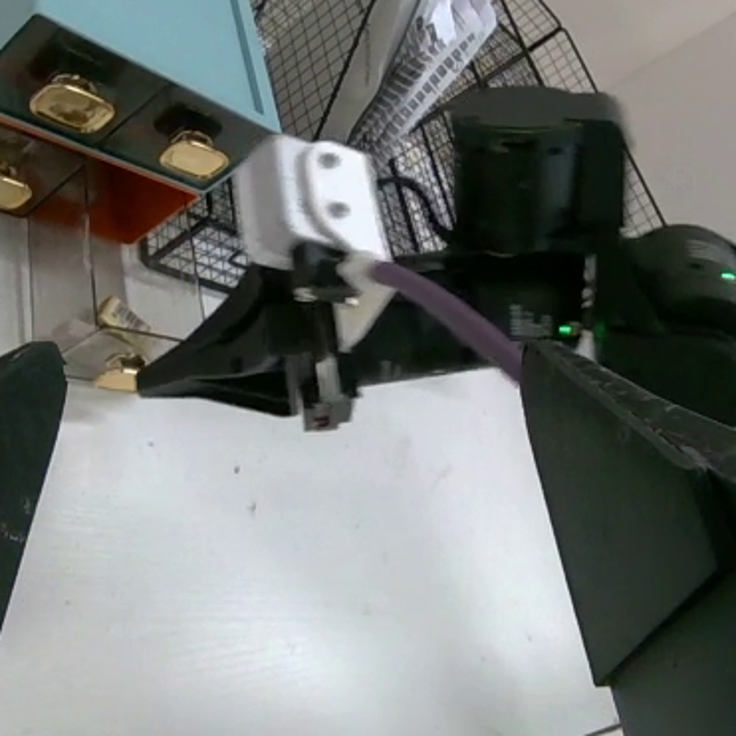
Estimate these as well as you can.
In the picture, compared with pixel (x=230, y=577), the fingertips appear higher.
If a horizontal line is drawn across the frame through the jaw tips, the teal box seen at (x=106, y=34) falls above it.
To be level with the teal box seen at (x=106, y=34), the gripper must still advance 0.238 metres.
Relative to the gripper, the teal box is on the left.
